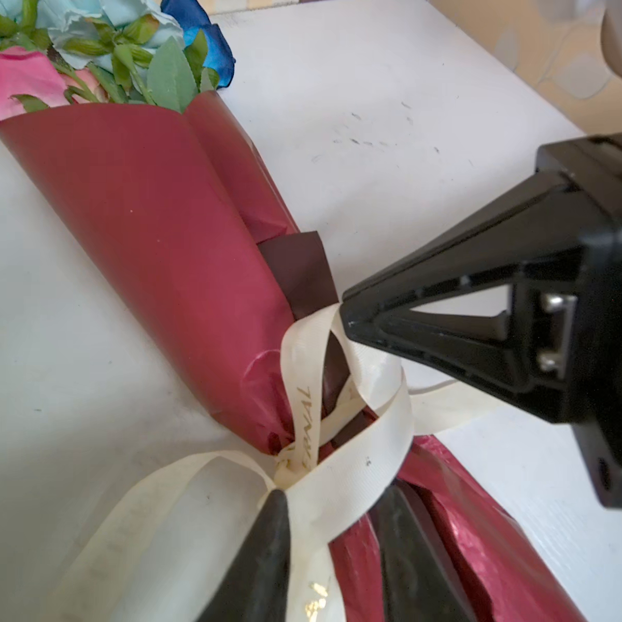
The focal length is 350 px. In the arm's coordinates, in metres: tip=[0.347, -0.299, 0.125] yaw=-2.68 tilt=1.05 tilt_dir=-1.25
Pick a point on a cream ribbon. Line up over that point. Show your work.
Cream ribbon: pixel (98, 581)
Spot straight below the gripper: (284, 528)
Offset right in the picture ≈ -0.084 m
Offset up in the picture ≈ -0.020 m
Picture right, in the arm's axes = (cos(yaw), sin(yaw)) = (cos(-2.68), sin(-2.68)) = (-0.895, -0.445)
Picture up, in the arm's axes = (-sin(yaw), cos(yaw)) = (0.445, -0.895)
Move = offset right × picture right + offset up × picture up = -0.084 × (-0.895, -0.445) + (-0.020) × (0.445, -0.895) = (0.066, 0.055) m
New position = tip + move = (0.347, -0.299) + (0.066, 0.055) = (0.413, -0.244) m
Length of the move = √(0.066² + 0.055²) = 0.086 m
Lined up before moving (within 0.02 m)? 0.086 ≥ 0.02, so no
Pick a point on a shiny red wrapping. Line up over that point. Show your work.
Shiny red wrapping: pixel (153, 180)
Spot straight below the gripper: (284, 528)
Offset right in the picture ≈ -0.085 m
Offset up in the picture ≈ 0.136 m
Picture right, in the arm's axes = (cos(yaw), sin(yaw)) = (cos(-2.68), sin(-2.68)) = (-0.895, -0.445)
Picture up, in the arm's axes = (-sin(yaw), cos(yaw)) = (0.445, -0.895)
Move = offset right × picture right + offset up × picture up = -0.085 × (-0.895, -0.445) + 0.136 × (0.445, -0.895) = (0.137, -0.084) m
New position = tip + move = (0.347, -0.299) + (0.137, -0.084) = (0.484, -0.383) m
Length of the move = √(0.137² + (-0.084)²) = 0.161 m
Lined up before moving (within 0.02 m)? 0.161 ≥ 0.02, so no
